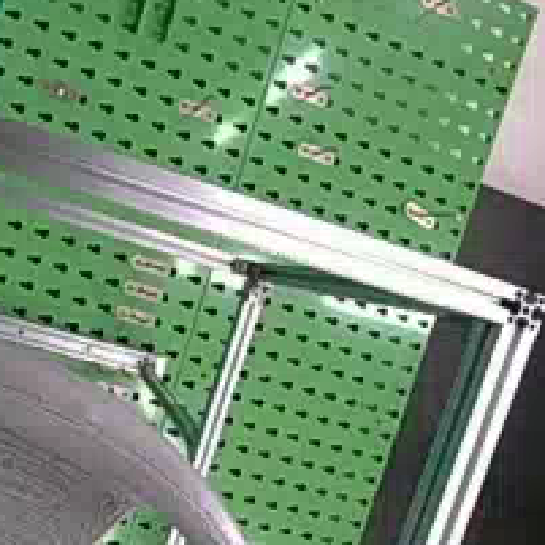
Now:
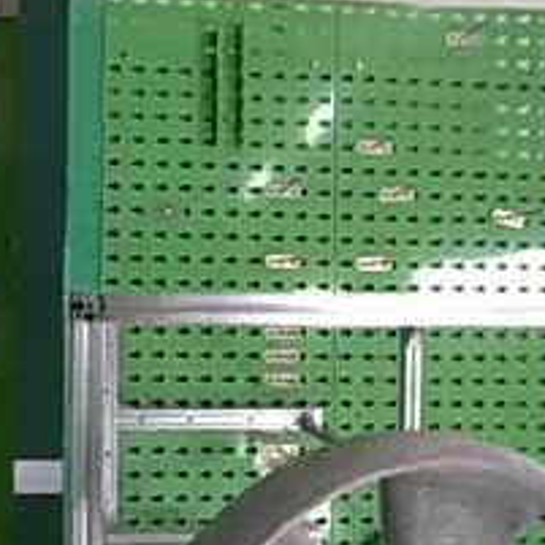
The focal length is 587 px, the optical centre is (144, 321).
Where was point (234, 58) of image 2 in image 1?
out of view
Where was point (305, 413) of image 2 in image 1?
[147, 358]
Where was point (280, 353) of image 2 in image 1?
[142, 288]
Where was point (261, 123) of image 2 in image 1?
[194, 24]
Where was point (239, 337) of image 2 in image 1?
[102, 256]
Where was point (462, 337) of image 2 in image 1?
[335, 325]
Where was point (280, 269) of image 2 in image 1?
hidden
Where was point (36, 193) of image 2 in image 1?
out of view
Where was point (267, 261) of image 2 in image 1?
hidden
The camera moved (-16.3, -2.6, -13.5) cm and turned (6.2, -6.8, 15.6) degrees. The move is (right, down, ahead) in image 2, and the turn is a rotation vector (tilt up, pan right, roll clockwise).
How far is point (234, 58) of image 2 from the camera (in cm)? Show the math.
Same point in image 1: out of view, so can't triangulate
Depth by eye ≈ 124.1 cm
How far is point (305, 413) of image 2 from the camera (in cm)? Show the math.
Same point in image 1: (147, 358)
Lens distortion: small
With the camera's turn undone = (147, 358) rotated by (-6.2, 6.8, -15.6) degrees = (236, 411)
Disparity in x = 236 − 305 = -69 px
Pixels from centre = 236 − 144 = 92 px
Depth = (focal length × move right − pixels from centre × move ahead) / disparity = (587 × (-16.3) − 92 × (-13.5)) / (-69) = (-9568.1 − (-1242)) / (-69) = -8326.1 / (-69) = 120.7 cm
